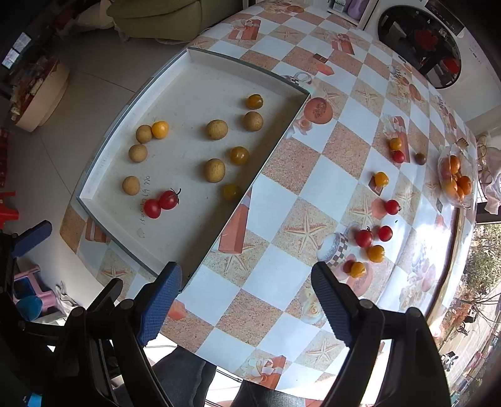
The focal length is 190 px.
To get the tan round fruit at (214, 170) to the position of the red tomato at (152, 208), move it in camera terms 77 mm to the left, 42 mm down and 3 mm forward.
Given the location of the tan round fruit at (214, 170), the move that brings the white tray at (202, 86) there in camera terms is 31 mm to the right, 143 mm down and 32 mm back.
